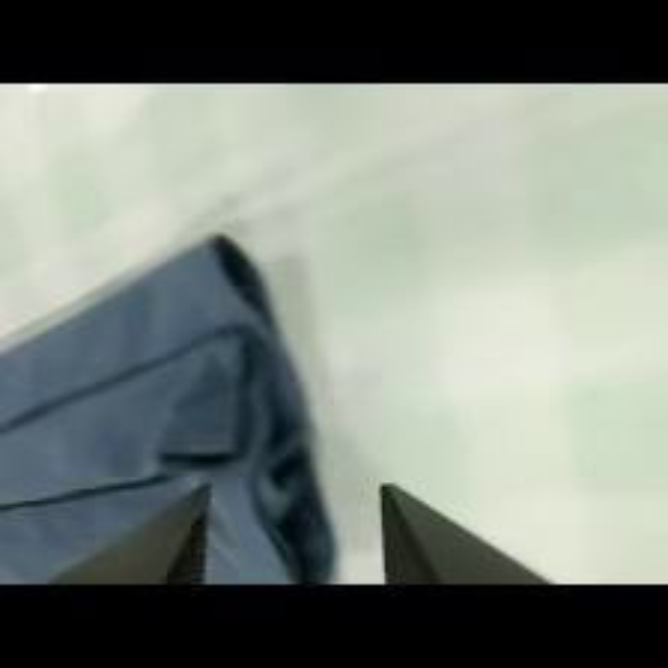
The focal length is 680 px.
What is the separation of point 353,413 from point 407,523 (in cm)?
11.6

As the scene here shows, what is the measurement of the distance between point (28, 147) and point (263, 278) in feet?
0.558

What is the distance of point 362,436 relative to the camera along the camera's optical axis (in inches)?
11.06

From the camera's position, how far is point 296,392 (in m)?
0.296

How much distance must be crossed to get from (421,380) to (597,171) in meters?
0.093

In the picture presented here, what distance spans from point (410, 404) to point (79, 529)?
0.254 m

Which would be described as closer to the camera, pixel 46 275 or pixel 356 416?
pixel 356 416

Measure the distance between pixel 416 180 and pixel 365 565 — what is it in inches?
6.44

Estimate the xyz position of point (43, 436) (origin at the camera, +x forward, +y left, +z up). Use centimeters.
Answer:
(41.7, 15.1, -4.0)

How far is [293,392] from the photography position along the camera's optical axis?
297mm

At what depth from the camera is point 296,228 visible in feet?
0.897

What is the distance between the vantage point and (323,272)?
271mm

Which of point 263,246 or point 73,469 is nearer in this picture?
point 263,246

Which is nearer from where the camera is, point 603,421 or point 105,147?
point 603,421

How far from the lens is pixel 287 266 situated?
0.922ft

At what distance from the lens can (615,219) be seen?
20.3cm

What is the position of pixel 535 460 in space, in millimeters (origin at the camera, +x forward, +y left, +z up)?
(238, -85, -31)

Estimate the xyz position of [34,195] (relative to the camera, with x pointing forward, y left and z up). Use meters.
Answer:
(0.374, 0.140, 0.096)

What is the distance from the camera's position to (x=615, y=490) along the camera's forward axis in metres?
0.225

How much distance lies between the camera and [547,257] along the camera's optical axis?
0.218m

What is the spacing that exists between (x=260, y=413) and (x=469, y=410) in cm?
10.0
